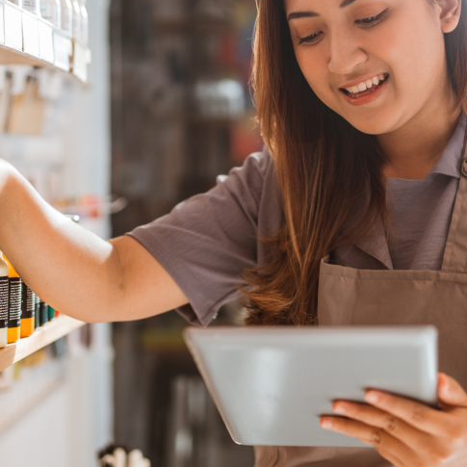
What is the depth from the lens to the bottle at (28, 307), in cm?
108.0
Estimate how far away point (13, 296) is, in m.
0.999
